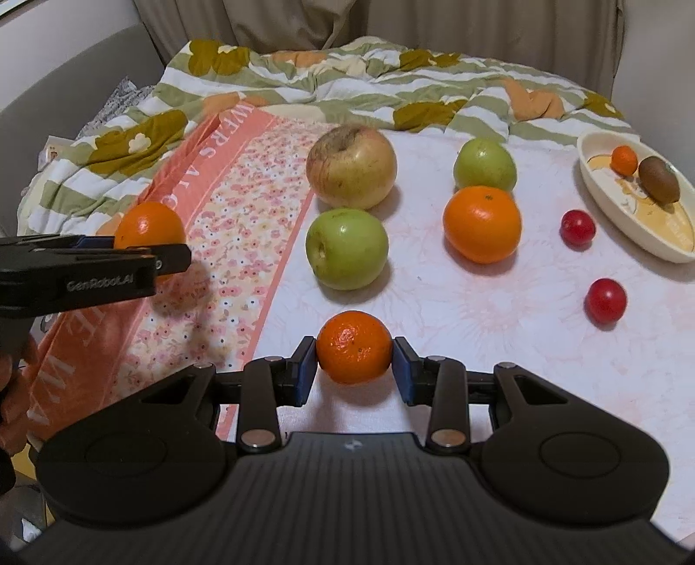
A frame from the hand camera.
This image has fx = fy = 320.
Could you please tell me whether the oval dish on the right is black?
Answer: No, the oval dish on the right is a cream or off-white colour.
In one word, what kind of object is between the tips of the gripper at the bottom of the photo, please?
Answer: Orange
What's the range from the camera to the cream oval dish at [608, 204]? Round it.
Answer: 8 inches.
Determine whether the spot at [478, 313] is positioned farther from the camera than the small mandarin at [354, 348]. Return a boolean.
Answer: True
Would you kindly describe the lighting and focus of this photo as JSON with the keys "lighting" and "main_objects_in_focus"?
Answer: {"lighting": "soft indoor light", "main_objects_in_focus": true}
